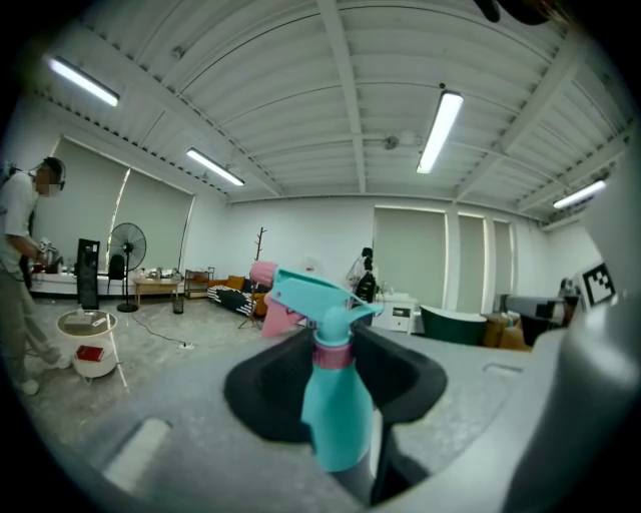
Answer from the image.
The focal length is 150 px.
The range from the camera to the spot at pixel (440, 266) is 2.6 m.
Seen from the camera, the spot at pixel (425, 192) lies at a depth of 2.6 m.
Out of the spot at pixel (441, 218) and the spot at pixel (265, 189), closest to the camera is the spot at pixel (441, 218).
